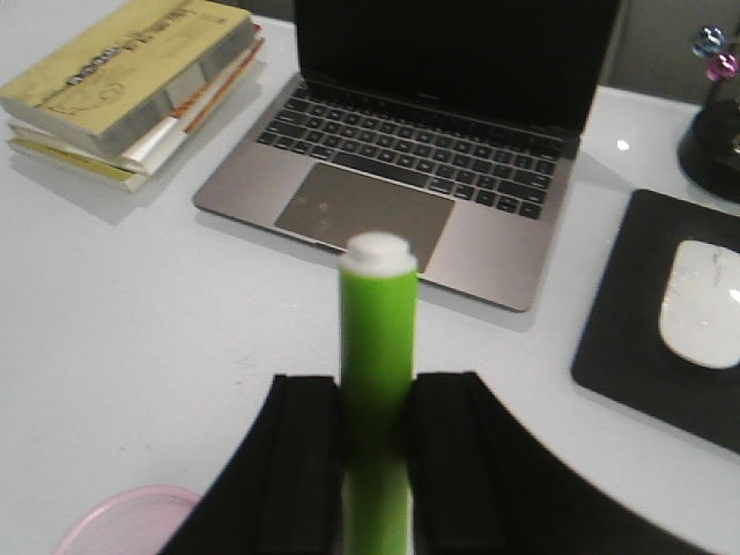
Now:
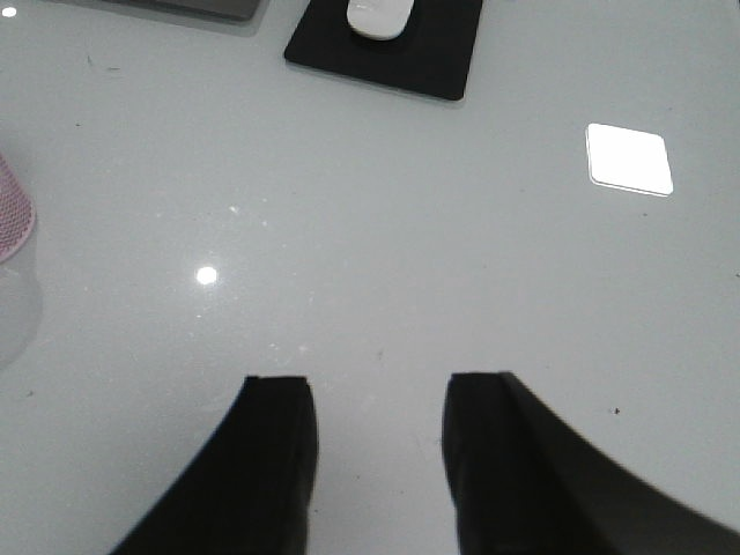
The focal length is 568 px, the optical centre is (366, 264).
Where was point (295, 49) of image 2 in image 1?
[586, 367]
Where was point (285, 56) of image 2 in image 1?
[572, 374]
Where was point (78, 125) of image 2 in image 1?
hidden
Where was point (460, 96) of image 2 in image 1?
out of view
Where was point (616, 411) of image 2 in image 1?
out of view
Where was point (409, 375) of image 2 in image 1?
out of view
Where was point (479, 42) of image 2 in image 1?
out of view
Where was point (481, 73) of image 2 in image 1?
out of view
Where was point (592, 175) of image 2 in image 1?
out of view
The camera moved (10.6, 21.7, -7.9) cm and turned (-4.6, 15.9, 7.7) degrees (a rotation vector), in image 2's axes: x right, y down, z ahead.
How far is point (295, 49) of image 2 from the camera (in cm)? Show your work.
In image 1: (586, 367)
Lens distortion: small
With the camera's turn undone = (586, 367) rotated by (4.6, -15.9, -7.7) degrees = (425, 297)
Disparity in y = 297 - 49 = 248 px
Pixels from centre = 297 - 264 = 33 px
Depth = (focal length * move down - pixels from centre * move ahead) / disparity = (568 * 21.7 - 33 * (-7.9)) / 248 = (12325.6 - (-260.7)) / 248 = 12586.3 / 248 = 50.8 cm
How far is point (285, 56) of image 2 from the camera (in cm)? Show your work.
In image 1: (572, 374)
Lens distortion: small
With the camera's turn undone = (572, 374) rotated by (4.6, -15.9, -7.7) degrees = (414, 306)
Disparity in y = 306 - 56 = 250 px
Pixels from centre = 306 - 264 = 42 px
Depth = (focal length * move down - pixels from centre * move ahead) / disparity = (568 * 21.7 - 42 * (-7.9)) / 250 = (12325.6 - (-331.8)) / 250 = 12657.4 / 250 = 50.6 cm
